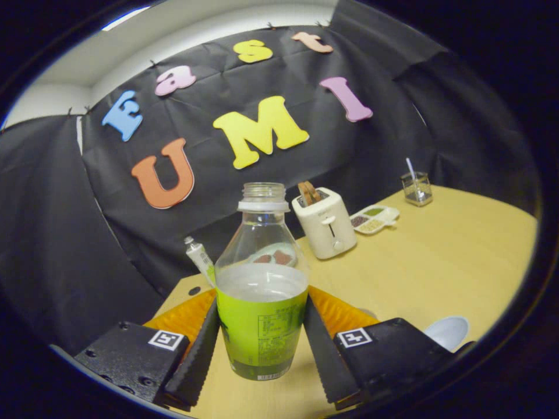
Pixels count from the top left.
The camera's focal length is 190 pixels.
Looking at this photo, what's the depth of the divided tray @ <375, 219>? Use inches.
23 in
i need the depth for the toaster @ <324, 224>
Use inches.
18 in
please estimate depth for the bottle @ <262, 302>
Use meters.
0.09 m
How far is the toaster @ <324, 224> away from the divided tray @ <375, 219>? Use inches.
10 in
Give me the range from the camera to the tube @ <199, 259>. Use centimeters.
51 cm
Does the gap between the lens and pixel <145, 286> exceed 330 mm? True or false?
True
